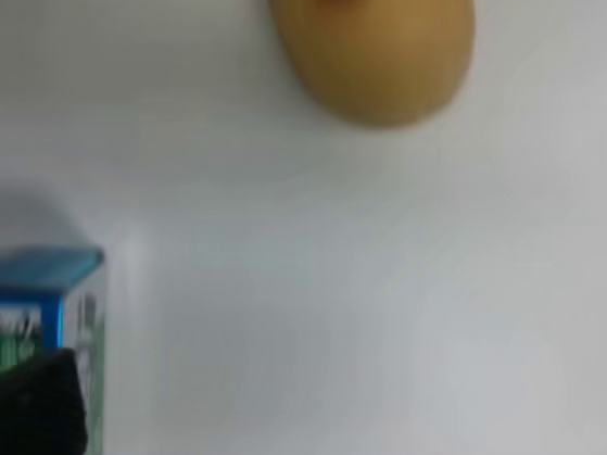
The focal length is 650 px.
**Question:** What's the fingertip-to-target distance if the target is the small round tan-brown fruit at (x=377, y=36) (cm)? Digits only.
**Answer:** 10.3

